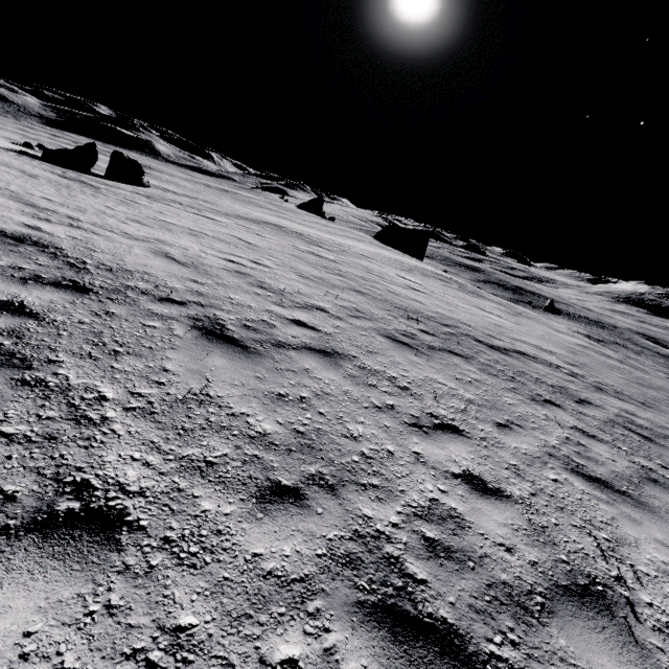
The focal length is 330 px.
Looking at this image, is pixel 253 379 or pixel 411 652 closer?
pixel 411 652

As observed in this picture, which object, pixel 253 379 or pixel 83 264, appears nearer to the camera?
pixel 253 379

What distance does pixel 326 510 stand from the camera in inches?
109

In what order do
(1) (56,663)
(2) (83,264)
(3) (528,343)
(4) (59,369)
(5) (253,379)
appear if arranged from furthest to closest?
(3) (528,343), (2) (83,264), (5) (253,379), (4) (59,369), (1) (56,663)

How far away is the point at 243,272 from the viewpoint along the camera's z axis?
8680mm

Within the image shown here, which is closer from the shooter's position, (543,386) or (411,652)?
(411,652)

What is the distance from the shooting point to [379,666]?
1.91 meters

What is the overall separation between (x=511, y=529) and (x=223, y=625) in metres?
2.75

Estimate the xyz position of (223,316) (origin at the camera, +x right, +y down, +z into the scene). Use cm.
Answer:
(-191, -31, 573)

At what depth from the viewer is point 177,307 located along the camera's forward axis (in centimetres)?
545

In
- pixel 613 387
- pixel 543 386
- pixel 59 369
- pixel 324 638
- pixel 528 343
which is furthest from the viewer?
pixel 528 343

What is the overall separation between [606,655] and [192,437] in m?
3.58

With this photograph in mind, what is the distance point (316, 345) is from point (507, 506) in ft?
11.6

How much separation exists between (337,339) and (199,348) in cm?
272

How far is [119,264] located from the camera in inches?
252

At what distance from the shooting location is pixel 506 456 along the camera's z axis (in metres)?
4.54

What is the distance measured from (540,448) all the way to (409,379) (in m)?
2.21

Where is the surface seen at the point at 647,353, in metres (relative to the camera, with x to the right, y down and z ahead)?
(73.47, 4.54, 78.50)

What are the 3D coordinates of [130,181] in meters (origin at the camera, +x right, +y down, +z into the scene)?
(-15.72, -11.78, 25.73)

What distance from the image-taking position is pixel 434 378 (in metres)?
6.29

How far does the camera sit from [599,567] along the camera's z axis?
3.19m

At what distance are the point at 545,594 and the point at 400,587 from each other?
132cm

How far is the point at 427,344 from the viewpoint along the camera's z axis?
8164 mm
